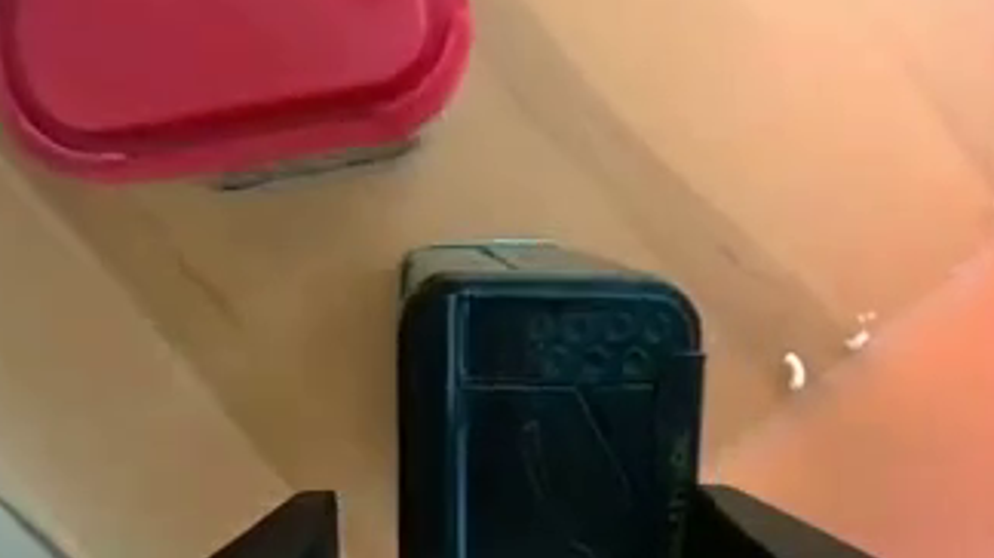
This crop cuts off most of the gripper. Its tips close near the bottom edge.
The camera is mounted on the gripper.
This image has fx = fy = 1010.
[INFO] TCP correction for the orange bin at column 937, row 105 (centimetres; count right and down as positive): [+8, -4]
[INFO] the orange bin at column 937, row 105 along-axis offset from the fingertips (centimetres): 9
